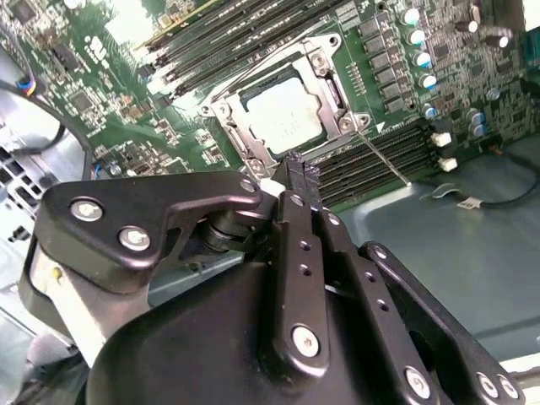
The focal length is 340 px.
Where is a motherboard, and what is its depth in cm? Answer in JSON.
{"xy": [381, 90], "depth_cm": 21.6}
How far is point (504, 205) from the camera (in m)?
0.197
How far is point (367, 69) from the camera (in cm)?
21.3
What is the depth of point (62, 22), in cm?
20.5
